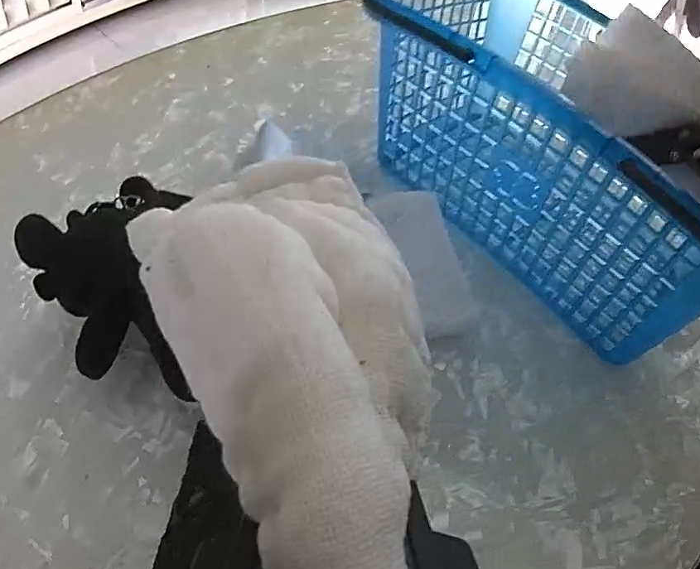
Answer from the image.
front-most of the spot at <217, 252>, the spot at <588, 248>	The spot at <217, 252>
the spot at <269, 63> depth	428 mm
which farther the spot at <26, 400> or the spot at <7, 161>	The spot at <7, 161>
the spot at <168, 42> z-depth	1276 mm
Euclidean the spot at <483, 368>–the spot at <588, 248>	86 mm
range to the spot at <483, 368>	266 mm
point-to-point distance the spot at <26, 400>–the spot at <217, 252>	196 mm
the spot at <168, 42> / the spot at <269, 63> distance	1080 mm
